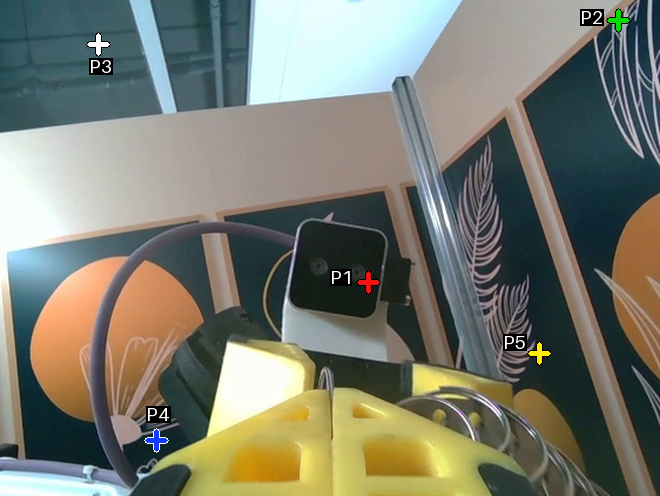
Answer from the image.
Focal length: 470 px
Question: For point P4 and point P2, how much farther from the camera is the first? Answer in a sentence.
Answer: The gap is 234 millimeters.

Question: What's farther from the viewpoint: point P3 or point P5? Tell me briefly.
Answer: point P3

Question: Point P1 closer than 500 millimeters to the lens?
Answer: yes

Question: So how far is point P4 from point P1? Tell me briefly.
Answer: Somewhere around 642 millimeters.

